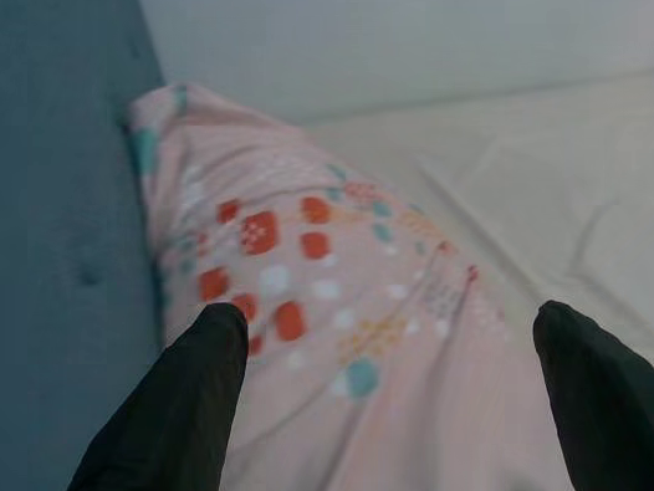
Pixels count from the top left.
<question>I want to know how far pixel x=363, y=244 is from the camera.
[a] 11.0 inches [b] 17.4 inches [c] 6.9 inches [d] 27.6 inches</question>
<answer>b</answer>
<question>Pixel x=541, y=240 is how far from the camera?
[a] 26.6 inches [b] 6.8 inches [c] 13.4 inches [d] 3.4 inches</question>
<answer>a</answer>
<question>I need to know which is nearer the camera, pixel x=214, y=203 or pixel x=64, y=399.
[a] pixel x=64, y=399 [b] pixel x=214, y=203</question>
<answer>a</answer>
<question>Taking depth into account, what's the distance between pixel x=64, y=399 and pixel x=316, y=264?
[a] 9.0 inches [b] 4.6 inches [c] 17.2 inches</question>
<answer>a</answer>
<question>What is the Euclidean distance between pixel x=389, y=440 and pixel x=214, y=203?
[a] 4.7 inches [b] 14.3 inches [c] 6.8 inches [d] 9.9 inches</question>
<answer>d</answer>
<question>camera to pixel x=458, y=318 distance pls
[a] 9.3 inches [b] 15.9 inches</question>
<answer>b</answer>
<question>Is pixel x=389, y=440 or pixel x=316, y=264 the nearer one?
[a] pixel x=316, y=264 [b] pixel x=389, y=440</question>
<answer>b</answer>
